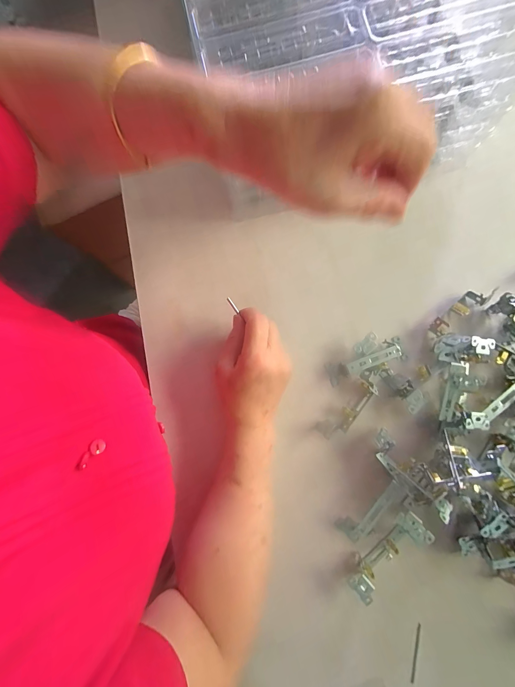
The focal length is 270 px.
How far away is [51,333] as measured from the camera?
0.219m

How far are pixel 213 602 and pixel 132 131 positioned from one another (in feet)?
1.372

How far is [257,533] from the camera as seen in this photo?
288 millimetres

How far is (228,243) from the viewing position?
39.4 cm

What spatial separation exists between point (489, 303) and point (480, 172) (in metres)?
0.190

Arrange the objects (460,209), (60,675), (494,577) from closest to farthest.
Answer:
(60,675), (494,577), (460,209)

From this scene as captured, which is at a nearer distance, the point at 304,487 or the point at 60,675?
the point at 60,675

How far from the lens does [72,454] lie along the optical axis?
0.195m

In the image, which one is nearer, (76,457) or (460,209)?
(76,457)

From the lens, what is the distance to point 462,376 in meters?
0.303

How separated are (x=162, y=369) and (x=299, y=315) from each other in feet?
0.678

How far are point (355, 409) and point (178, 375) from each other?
0.242 metres

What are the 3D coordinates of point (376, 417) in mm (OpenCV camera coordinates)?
(149, 93, 340)

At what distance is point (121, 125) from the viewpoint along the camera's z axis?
0.197 metres

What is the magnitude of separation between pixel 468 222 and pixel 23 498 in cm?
55.0

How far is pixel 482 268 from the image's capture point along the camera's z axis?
365 mm

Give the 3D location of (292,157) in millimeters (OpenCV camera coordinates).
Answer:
(20, -110, 161)

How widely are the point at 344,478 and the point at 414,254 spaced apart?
0.311 meters

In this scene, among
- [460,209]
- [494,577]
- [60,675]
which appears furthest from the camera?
[460,209]

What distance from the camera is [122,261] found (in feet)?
3.372

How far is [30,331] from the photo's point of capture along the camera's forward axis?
0.670ft

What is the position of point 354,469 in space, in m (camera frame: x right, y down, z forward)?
(0.120, 0.155, 0.334)

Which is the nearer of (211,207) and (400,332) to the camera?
(400,332)
